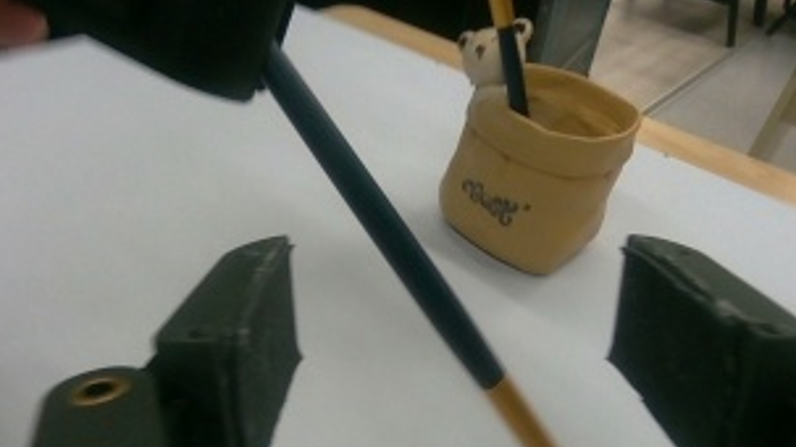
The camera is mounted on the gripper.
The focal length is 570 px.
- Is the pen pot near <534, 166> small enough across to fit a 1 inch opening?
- no
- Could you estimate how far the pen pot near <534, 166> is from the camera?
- 0.248 meters
